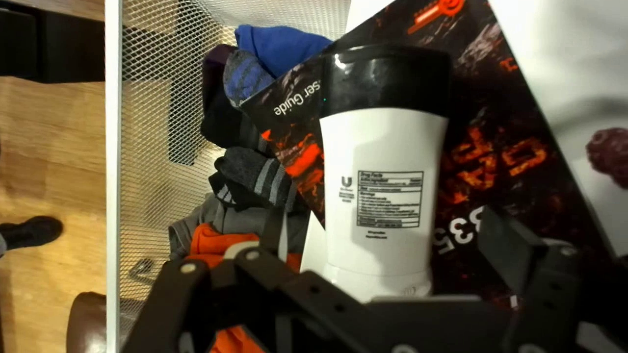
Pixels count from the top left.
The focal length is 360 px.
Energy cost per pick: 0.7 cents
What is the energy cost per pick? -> 0.7 cents
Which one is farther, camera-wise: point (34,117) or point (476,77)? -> That's point (34,117).
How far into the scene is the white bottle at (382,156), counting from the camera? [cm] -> Close to 18.8 centimetres.
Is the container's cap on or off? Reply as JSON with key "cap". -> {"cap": "on"}
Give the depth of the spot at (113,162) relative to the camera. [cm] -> Roughly 32.4 centimetres.
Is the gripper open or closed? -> The gripper is open, with its fingers apart.
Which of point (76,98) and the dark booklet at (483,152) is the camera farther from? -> Point (76,98) is more distant.
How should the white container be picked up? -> Grip it gently around its sides, and avoid lifting it by the cap in case that comes off.
